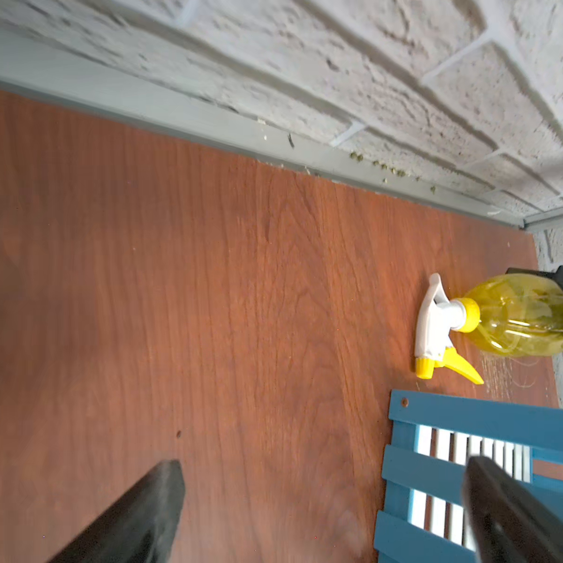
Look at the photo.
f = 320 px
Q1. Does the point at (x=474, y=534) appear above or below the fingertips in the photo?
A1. Below.

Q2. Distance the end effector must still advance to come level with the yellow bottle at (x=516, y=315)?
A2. Approximately 8.3 inches.

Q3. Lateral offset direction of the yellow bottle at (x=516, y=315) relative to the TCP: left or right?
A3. Right.

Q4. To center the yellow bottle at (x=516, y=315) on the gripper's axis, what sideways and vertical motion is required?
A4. Right by 7.6 inches, then down by 3.0 inches.

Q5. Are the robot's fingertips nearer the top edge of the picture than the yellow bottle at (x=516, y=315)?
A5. No.

